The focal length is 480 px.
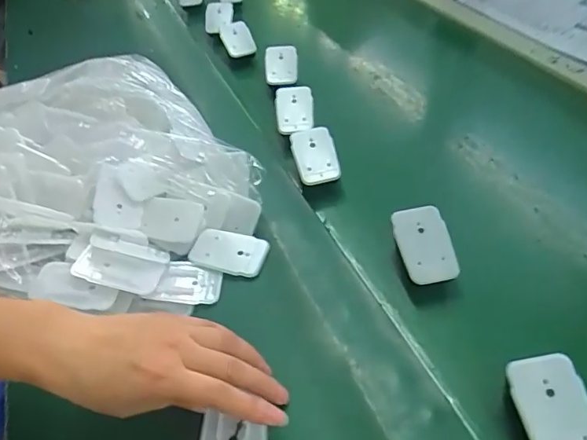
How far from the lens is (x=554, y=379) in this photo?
0.30 metres

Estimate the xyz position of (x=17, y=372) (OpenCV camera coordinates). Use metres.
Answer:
(-0.170, 0.094, 0.299)

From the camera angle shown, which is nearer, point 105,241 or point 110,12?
point 105,241

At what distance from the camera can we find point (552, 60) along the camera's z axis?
23.38 inches

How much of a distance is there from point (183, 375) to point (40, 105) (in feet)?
1.23

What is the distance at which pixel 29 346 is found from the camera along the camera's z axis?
294 mm

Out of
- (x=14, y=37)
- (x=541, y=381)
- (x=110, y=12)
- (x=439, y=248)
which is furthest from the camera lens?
(x=14, y=37)

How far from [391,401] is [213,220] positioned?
23.9cm

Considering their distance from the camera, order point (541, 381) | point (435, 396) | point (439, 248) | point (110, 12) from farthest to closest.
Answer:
point (110, 12) → point (439, 248) → point (435, 396) → point (541, 381)

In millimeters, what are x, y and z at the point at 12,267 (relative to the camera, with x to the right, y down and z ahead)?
(-242, 41, 418)

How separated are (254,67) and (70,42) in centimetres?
51.9

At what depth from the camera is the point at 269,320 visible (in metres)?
0.41

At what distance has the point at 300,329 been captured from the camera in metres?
0.40

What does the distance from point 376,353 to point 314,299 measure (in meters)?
0.08

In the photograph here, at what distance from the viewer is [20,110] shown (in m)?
0.52

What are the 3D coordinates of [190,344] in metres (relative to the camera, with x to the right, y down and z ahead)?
(-0.069, 0.083, 0.322)

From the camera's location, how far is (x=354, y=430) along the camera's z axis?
13.38 inches

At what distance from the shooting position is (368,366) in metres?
0.36

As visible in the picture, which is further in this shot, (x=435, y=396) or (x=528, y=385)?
(x=435, y=396)

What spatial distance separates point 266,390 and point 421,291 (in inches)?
6.42

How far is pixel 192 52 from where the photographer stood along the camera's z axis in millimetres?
835

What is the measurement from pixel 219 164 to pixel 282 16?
440 millimetres

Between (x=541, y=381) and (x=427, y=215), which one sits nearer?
(x=541, y=381)
